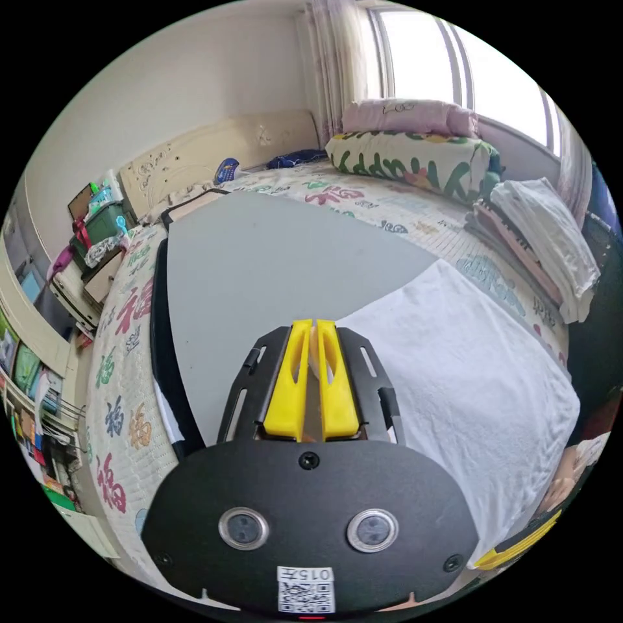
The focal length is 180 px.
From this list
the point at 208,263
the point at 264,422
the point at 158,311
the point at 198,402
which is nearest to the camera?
the point at 264,422

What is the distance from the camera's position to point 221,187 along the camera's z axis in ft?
3.515

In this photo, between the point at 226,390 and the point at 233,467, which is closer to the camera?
the point at 233,467

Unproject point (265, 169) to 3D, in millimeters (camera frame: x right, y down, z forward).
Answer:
(-467, -1424, 1369)

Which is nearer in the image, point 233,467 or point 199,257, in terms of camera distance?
point 233,467

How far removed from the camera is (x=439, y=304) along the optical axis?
0.770ft

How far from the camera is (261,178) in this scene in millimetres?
1048

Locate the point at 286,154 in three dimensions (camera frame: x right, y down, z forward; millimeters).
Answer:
(-279, -1631, 1371)

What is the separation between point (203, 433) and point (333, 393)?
0.200 meters

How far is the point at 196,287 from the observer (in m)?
0.335

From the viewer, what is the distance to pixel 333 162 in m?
0.964

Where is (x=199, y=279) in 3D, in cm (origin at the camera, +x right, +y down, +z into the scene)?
(-25.5, -8.6, 35.4)

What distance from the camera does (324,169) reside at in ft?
3.515

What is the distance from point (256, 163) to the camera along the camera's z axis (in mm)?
1422

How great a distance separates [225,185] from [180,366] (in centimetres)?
150.1

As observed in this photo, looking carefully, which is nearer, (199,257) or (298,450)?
(298,450)

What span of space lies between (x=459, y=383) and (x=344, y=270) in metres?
0.244

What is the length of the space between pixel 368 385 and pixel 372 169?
3.788 feet

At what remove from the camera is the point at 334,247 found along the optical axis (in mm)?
354

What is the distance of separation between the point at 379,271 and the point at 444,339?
0.154m

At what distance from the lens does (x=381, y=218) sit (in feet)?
1.467

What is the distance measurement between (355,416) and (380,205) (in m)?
0.637

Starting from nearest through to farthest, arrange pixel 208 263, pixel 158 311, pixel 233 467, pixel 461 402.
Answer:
pixel 233 467
pixel 461 402
pixel 158 311
pixel 208 263
